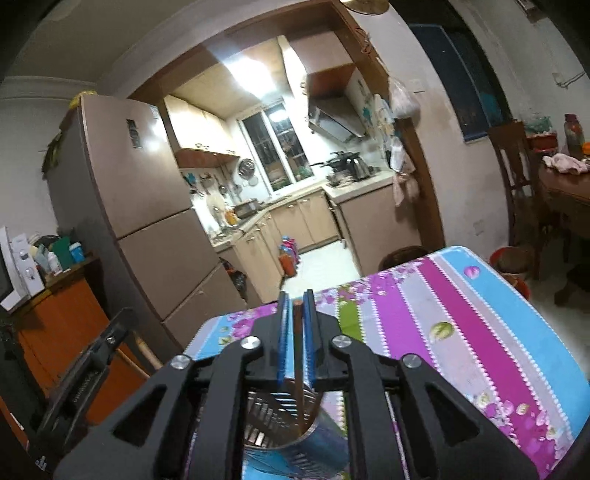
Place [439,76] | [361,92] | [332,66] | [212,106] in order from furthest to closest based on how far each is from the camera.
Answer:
[212,106], [361,92], [332,66], [439,76]

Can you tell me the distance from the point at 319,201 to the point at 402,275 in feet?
8.23

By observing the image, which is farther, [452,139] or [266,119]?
[266,119]

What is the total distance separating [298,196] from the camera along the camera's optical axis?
9.604ft

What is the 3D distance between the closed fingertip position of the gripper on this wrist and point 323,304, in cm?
40.7

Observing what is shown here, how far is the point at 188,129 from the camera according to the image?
5.914 feet

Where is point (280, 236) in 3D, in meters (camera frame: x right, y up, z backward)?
(-0.217, 0.109, -3.054)

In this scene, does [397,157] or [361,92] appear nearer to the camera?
[397,157]

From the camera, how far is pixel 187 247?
3.294 ft

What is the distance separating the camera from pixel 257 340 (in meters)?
0.08

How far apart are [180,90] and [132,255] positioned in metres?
1.90

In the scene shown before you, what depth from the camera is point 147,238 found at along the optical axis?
0.77 metres

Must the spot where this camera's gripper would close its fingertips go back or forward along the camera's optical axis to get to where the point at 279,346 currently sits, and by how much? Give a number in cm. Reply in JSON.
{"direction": "back", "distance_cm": 4.8}

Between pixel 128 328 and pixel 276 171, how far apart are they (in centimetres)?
345.9

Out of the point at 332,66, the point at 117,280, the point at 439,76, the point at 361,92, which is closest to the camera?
the point at 117,280

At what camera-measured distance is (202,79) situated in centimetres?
165.7

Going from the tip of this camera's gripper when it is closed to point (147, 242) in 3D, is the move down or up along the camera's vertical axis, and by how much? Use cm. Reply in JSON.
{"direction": "up", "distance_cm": 4.5}

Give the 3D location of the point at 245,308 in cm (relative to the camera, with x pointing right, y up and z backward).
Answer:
(-31.6, -39.3, -132.4)

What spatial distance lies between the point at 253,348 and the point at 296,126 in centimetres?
356.2

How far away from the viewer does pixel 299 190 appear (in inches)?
123.44

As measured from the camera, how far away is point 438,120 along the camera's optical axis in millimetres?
1002

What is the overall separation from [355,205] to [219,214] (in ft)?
6.04

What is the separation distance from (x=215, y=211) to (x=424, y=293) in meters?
2.65

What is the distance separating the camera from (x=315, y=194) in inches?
114.45

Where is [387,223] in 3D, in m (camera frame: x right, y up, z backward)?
(0.648, 0.144, -1.514)

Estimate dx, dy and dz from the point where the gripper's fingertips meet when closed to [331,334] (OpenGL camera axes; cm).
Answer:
(1.3, -0.1, 4.2)

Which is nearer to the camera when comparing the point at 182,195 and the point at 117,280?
the point at 117,280
